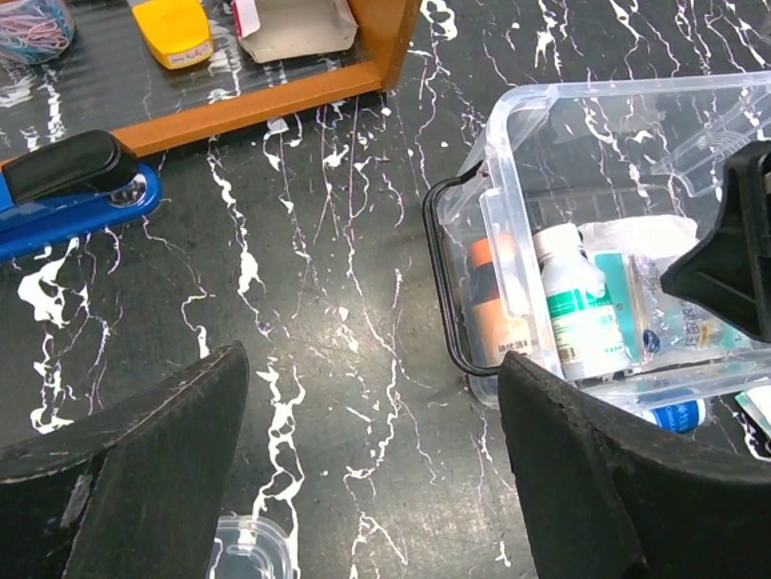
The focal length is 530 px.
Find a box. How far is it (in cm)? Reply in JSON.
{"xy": [310, 20], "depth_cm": 36.4}
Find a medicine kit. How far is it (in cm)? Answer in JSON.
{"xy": [618, 160], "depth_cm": 37.4}
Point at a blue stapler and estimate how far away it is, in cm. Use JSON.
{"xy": [84, 183], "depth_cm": 28.8}
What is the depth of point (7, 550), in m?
0.057
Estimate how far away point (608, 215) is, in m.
0.390
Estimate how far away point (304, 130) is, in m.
0.370
